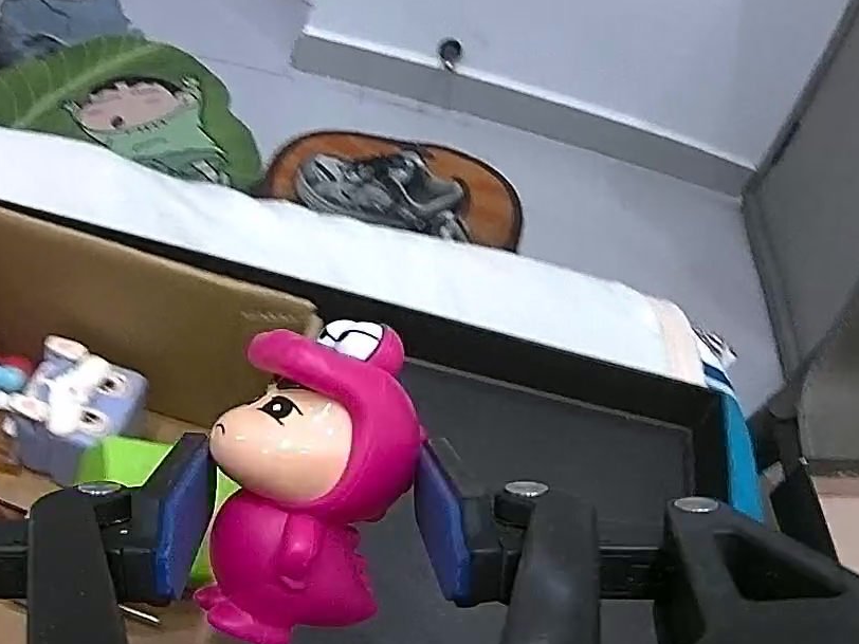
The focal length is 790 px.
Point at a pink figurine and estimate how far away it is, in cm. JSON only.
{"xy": [320, 456], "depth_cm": 12.8}
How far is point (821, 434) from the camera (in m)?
0.468
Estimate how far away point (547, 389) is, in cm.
39.7
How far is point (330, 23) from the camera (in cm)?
141.0
